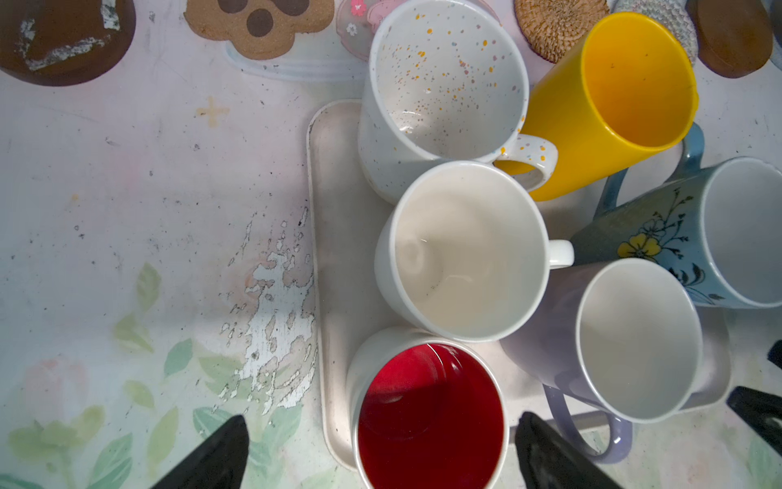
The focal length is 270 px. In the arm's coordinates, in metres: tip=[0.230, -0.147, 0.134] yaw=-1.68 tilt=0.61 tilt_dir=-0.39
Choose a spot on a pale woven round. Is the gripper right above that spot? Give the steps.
Pale woven round: pixel (555, 23)
Spot straight below the gripper: (366, 376)
Gap right in the picture ≈ 0.198 m
Gap up in the picture ≈ 0.288 m
Picture right, in the arm's axes = (cos(yaw), sin(yaw)) = (cos(-1.68), sin(-1.68)) = (-0.109, -0.994)
Picture up, in the arm's axes = (-sin(yaw), cos(yaw)) = (0.994, -0.109)
Move = gap right × picture right + gap up × picture up = 0.198 × (-0.109, -0.994) + 0.288 × (0.994, -0.109) = (0.265, -0.228) m
New position = tip + move = (0.230, -0.147) + (0.265, -0.228) = (0.495, -0.375) m
Distance to move = √(0.265² + (-0.228)²) = 0.350 m
Lined up (within 0.02 m)? 0.350 ≥ 0.02, so no
